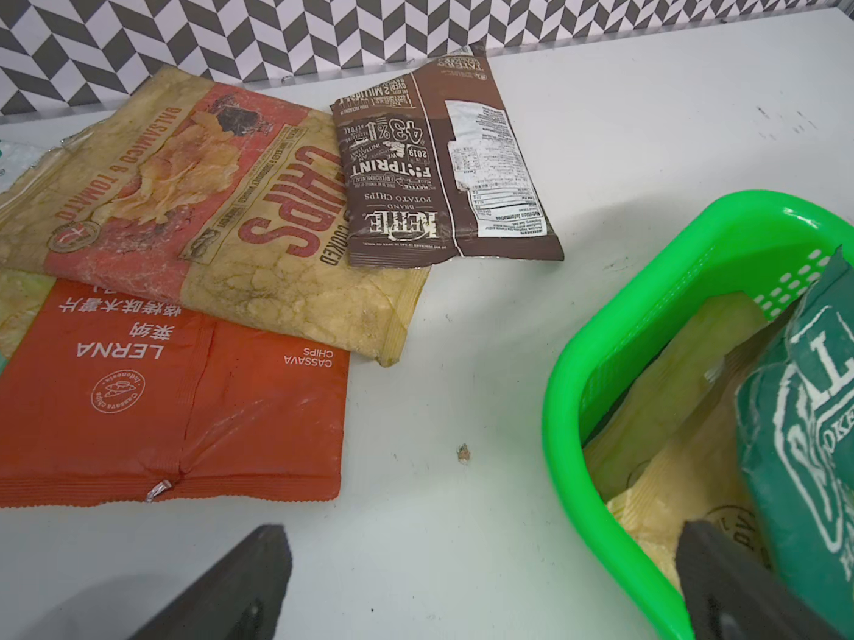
am I lined up on the basket located at column 603, row 339 to within 0.04 meters No
Quick check: fingertips to the basket located at column 603, row 339, along the approach axis, how far? 0.120 meters
Left of the end effector or right of it, where's the orange bag located at column 147, row 415? Left
Relative to where the hand is now, is the brown Kettle bag located at column 446, row 175 left or right? Left
Operator question: how far should I jog the arm left/right and up/down to center on the tan CHIPS bag located at column 198, row 212? Left by 0.181 meters / up by 0.008 meters
What vertical correction in the tool frame aligns the tool tip with the brown Kettle bag located at column 446, row 175? Up by 0.020 meters
Would moving the gripper 0.5 meters in its pointing direction leave it still before the tan CHIPS bag located at column 198, row 212? No
